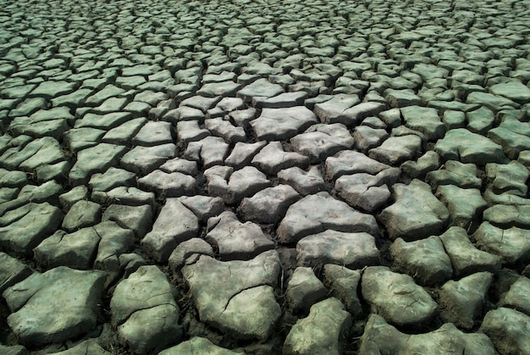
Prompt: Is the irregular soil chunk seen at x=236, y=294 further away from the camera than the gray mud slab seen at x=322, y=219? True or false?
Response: False.

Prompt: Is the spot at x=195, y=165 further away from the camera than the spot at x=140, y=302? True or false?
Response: True.

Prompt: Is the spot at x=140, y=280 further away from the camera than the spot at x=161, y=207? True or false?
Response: False.

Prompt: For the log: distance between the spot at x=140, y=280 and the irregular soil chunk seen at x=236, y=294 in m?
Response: ~0.25 m.

